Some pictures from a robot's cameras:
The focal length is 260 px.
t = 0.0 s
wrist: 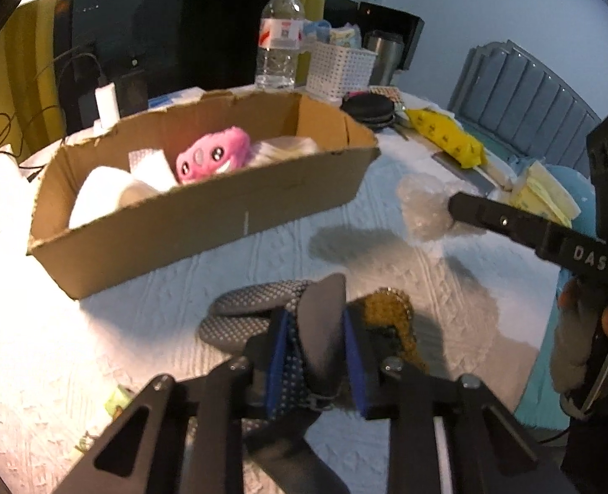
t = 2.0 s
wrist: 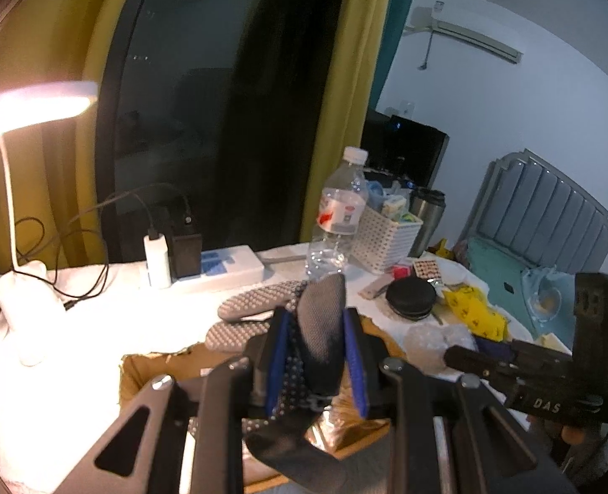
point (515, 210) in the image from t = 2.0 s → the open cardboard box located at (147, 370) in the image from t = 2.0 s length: 231.6 cm
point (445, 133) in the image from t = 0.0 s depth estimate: 33.6 cm
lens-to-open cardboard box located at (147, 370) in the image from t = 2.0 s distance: 17.6 cm
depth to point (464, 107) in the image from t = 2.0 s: 153.4 cm
